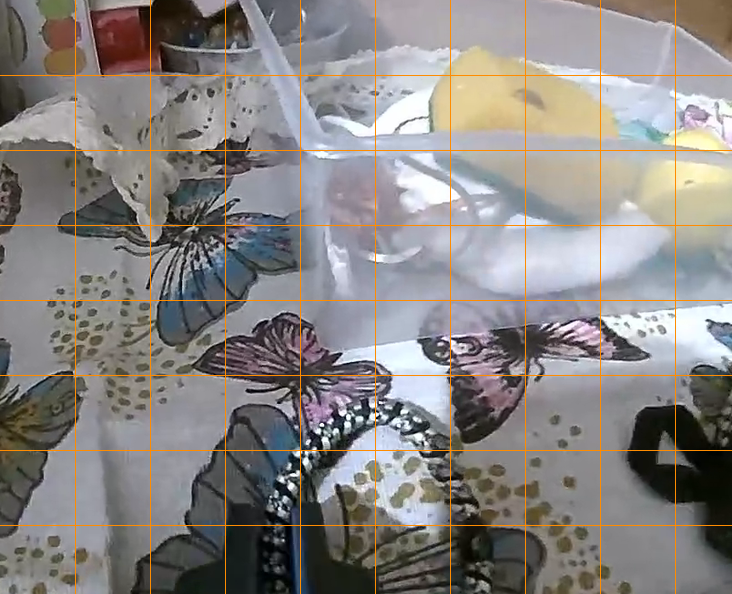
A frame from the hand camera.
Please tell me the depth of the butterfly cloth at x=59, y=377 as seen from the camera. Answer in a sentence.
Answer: I'd estimate 146 millimeters.
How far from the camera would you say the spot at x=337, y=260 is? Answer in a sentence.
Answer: I'd say 141 millimeters.
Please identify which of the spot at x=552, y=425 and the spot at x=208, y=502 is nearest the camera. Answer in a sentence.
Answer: The nearer one is the spot at x=208, y=502.
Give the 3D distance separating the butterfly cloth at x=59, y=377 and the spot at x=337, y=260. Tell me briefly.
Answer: Looks like 88 millimeters.
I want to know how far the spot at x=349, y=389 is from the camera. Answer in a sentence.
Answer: The depth is 154 millimeters.
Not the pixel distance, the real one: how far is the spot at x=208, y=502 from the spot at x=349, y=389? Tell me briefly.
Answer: About 50 millimeters.
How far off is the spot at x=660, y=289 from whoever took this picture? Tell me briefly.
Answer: Roughly 190 millimeters from the viewpoint.
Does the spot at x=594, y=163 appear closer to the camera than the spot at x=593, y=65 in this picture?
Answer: yes
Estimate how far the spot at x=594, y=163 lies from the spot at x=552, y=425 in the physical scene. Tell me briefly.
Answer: About 74 millimeters, straight-line.
